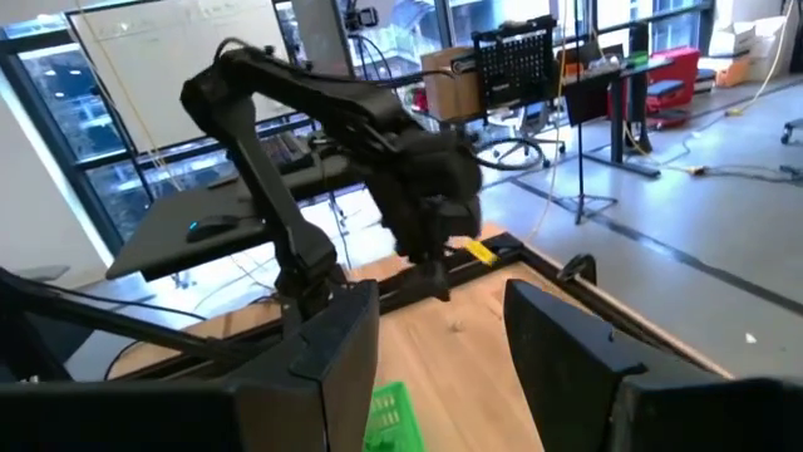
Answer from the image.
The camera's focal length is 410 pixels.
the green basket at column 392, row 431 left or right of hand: left
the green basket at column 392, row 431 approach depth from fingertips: 25.3 centimetres
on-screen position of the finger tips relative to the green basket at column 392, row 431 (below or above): above
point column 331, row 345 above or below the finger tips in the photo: below
